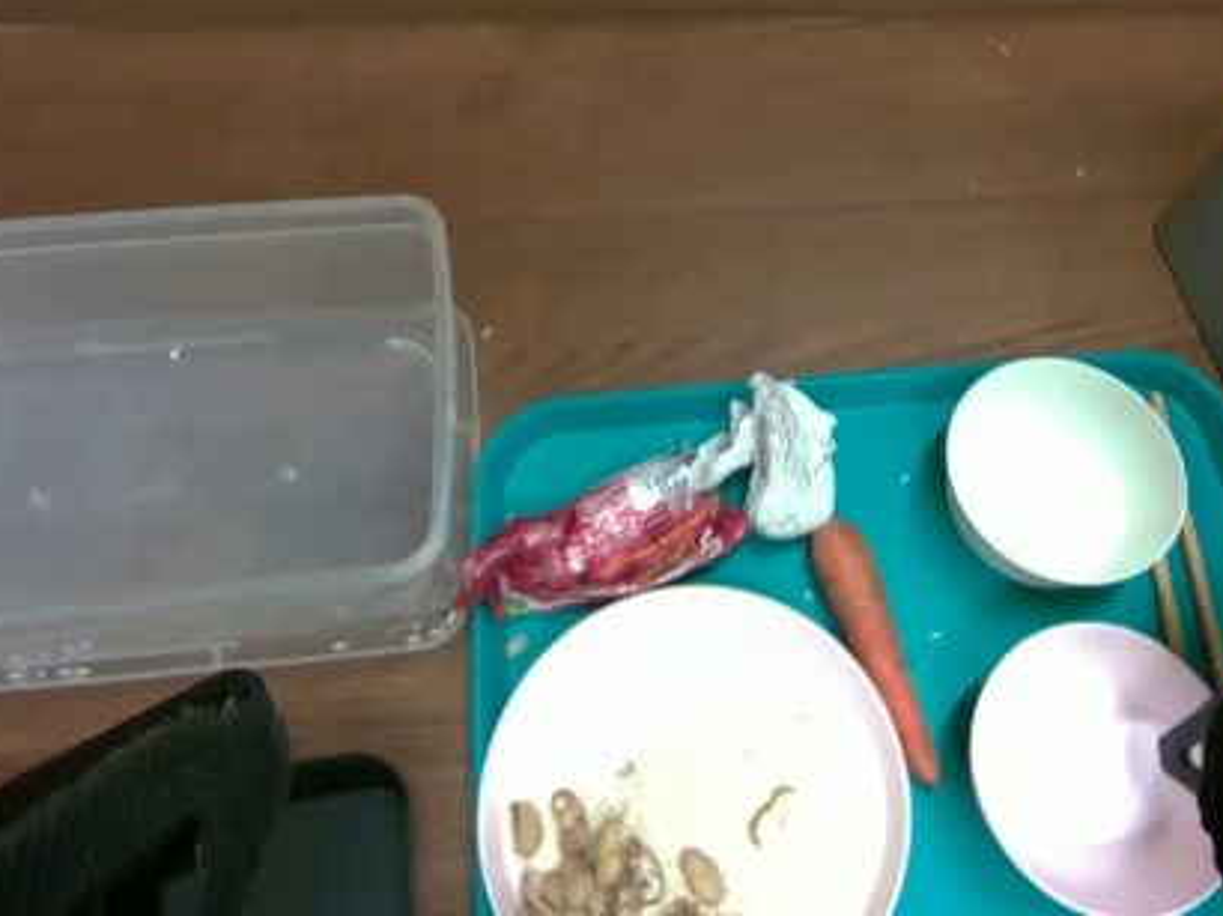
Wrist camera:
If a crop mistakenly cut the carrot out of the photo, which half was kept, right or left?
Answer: Left.
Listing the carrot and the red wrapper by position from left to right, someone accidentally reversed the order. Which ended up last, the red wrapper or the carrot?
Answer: The red wrapper.
